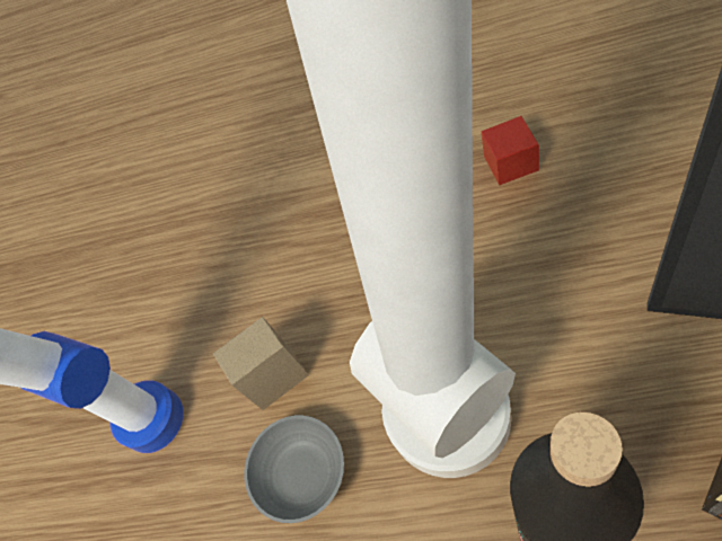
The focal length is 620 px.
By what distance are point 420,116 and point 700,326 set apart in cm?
47.2

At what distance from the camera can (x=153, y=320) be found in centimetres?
75.9

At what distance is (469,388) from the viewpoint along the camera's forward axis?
0.456 m

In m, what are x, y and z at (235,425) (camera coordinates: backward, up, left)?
(-0.664, -0.166, 0.135)

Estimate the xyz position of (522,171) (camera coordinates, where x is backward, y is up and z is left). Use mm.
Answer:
(-722, 113, -184)

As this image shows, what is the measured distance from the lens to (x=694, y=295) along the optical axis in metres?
0.476

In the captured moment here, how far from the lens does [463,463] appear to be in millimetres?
556

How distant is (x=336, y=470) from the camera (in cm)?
59.9

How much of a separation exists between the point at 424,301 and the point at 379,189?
97mm

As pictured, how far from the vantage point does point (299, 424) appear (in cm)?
62.4

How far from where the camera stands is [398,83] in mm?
234

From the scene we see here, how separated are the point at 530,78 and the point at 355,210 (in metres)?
0.581

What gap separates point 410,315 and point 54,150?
81.9 cm

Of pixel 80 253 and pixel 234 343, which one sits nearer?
pixel 234 343

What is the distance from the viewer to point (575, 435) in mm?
292

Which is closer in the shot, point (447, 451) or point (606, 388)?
point (447, 451)

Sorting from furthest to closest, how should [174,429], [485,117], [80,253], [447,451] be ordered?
[80,253]
[485,117]
[174,429]
[447,451]
